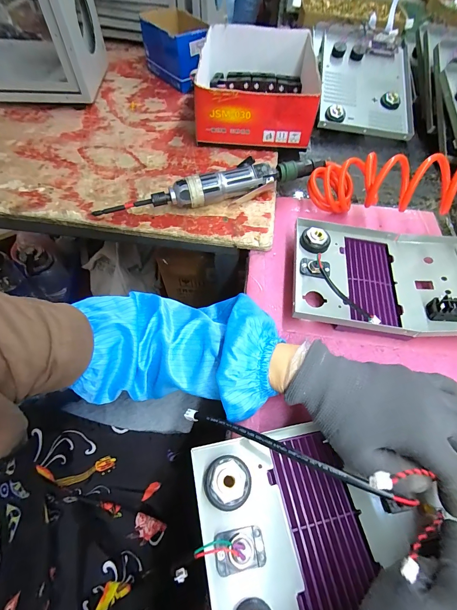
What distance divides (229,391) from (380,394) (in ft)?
0.40

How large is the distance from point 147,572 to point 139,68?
1.03 m

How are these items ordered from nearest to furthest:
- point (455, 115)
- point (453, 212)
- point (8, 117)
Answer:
point (453, 212) < point (455, 115) < point (8, 117)

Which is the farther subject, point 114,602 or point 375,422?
point 114,602

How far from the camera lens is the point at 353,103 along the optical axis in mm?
574

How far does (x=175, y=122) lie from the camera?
56.9 cm

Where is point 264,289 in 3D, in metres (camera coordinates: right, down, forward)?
(0.047, -0.021, 0.372)

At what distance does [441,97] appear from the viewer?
527 mm

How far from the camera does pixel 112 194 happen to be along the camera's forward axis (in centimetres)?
44.7

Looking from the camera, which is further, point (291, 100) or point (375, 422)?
point (291, 100)

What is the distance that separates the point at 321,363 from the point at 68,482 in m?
0.34

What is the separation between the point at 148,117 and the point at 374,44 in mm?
513

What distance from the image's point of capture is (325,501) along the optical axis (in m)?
0.25

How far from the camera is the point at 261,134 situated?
0.48 metres

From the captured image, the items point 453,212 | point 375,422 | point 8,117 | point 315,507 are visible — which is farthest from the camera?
point 8,117

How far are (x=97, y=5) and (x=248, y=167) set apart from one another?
2.331 ft

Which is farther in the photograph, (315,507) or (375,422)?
(315,507)

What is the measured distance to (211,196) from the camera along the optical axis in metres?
0.42

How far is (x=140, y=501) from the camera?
1.293 feet

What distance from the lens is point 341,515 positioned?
24.1 centimetres

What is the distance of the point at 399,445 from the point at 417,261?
0.27m

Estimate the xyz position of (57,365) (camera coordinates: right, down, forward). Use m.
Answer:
(-0.140, 0.049, 0.233)

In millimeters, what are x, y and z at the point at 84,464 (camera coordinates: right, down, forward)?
(-180, 200, 355)
